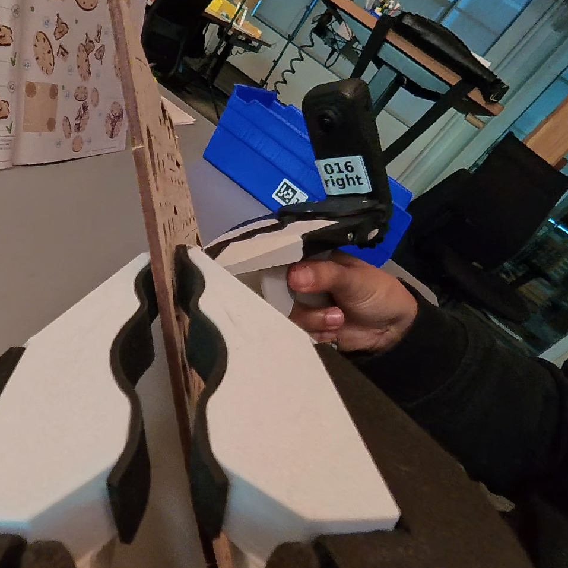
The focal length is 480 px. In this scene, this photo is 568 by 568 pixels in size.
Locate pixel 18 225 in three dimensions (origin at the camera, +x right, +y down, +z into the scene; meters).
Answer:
(-0.182, -0.040, 0.296)

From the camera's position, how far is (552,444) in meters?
0.46

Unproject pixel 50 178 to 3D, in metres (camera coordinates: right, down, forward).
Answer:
(-0.197, -0.089, 0.369)

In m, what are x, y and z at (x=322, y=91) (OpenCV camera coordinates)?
(0.021, -0.131, 0.347)

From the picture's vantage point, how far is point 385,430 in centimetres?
8.2

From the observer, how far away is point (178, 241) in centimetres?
14.6

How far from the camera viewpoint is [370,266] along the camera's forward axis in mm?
359

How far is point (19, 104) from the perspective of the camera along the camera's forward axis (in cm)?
33.1

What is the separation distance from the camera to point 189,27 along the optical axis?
263.3 cm

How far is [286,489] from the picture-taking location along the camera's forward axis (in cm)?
6.9

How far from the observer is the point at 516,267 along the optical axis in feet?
14.15

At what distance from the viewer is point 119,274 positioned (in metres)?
0.11
